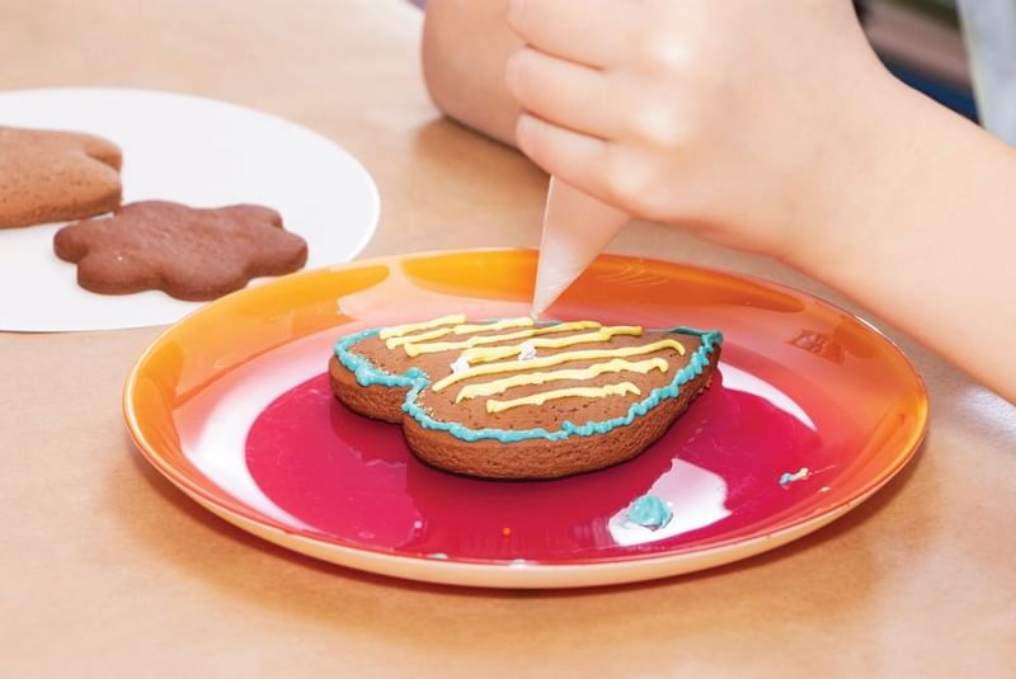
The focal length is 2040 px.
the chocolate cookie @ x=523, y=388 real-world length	0.095 m
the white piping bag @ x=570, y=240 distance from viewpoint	0.518 m
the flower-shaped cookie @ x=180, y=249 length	0.077 m
